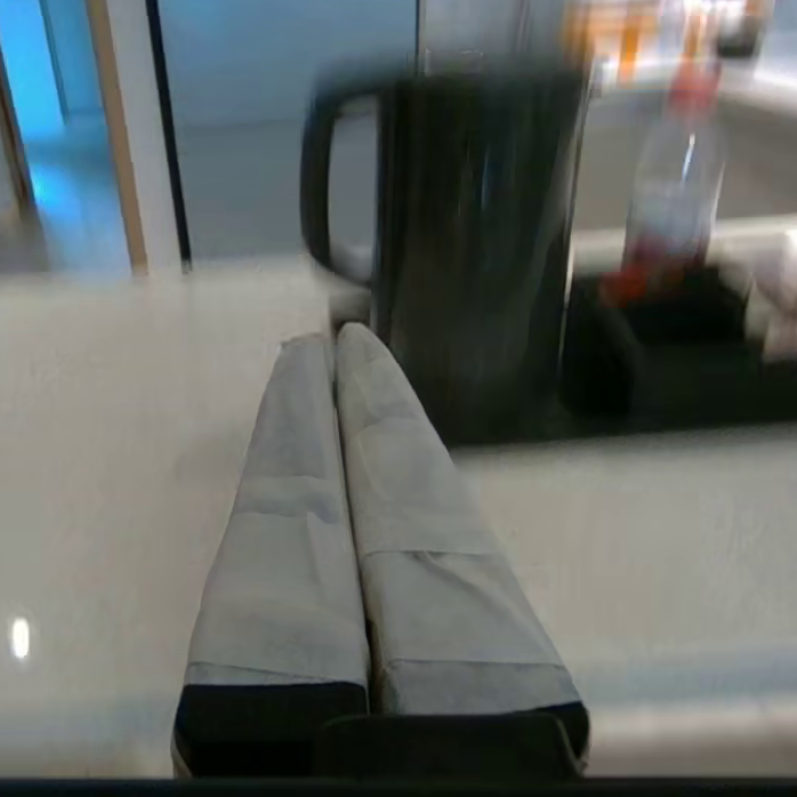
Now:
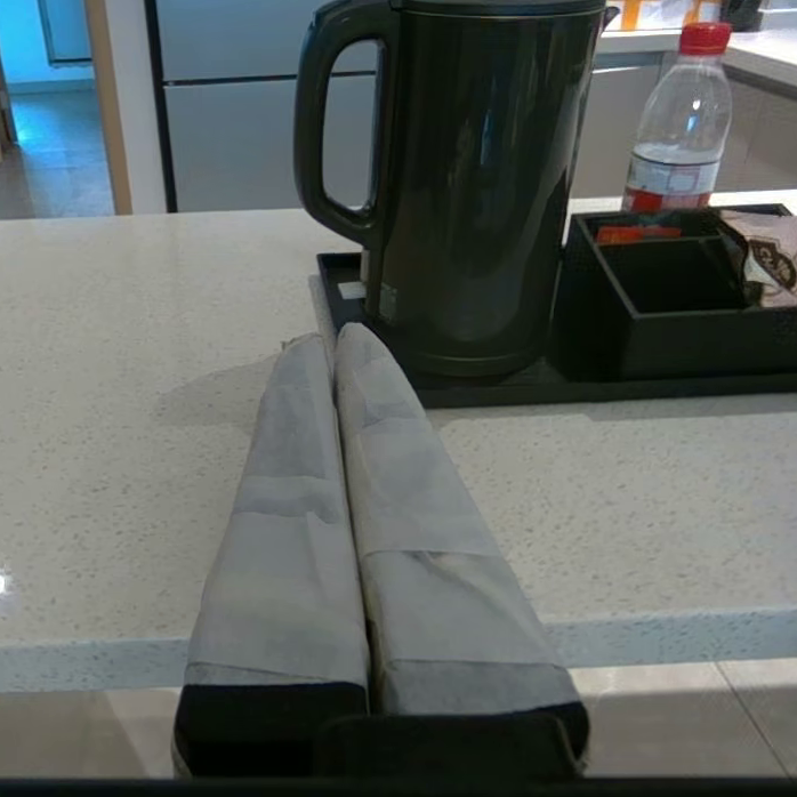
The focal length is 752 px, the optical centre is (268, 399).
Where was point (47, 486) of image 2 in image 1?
[70, 540]
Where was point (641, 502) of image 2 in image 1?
[656, 540]
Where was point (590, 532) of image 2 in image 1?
[607, 571]
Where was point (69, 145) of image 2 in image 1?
[85, 200]
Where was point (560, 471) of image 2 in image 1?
[574, 510]
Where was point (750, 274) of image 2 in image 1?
[755, 310]
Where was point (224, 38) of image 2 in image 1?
[232, 92]
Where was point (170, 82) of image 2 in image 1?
[181, 138]
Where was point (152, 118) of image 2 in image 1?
[164, 171]
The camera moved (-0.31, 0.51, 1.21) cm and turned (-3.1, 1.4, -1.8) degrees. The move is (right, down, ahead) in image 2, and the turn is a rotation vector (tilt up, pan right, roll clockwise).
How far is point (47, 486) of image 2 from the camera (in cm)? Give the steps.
Match in image 1: (70, 540)
Lens distortion: small
With the camera's turn undone = (70, 540) rotated by (3.1, -1.4, 1.8) degrees = (48, 493)
Parallax in y = 493 − 486 = 7 px, too small to triangulate
Estimated depth ≈ 46.6 cm
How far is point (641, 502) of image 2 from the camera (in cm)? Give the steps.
Match in image 1: (656, 540)
Lens distortion: small
With the camera's turn undone = (656, 540) rotated by (3.1, -1.4, 1.8) degrees = (626, 508)
Parallax in x = 626 − 641 = -15 px
Pixels from centre = 626 − 268 = 358 px
Depth = (focal length × move right − pixels from centre × move ahead) / parallax = (752 × (-0.31) − 358 × 1.21) / (-15) = (-233.12 − 433.18) / (-15) = -666.3 / (-15) = 44.4 cm
